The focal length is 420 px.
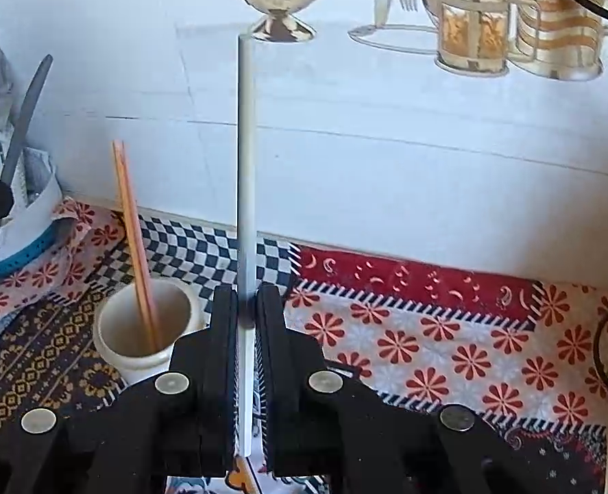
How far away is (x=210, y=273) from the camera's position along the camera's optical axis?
0.47 metres

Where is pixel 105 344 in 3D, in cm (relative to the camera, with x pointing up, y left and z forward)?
(-7.9, 15.1, 29.7)

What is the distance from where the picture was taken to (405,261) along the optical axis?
0.41m

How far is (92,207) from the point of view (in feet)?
1.72

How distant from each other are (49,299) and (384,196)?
1.327 feet

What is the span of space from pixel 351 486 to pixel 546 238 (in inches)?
14.01

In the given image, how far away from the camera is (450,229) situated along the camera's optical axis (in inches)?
14.58

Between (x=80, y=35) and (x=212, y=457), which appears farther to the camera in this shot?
(x=80, y=35)

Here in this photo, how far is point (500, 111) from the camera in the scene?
28.1 centimetres

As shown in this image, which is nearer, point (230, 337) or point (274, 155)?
point (230, 337)

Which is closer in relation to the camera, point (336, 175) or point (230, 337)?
point (230, 337)

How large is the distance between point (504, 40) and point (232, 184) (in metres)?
0.29

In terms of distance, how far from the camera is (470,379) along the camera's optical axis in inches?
13.99

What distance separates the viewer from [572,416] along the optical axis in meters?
0.31

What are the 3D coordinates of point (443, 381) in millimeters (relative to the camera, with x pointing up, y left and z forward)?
(-124, -129, 358)

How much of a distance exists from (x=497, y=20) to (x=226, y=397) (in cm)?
28.1

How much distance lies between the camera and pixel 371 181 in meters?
0.36

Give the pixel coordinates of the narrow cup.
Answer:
[142,347]
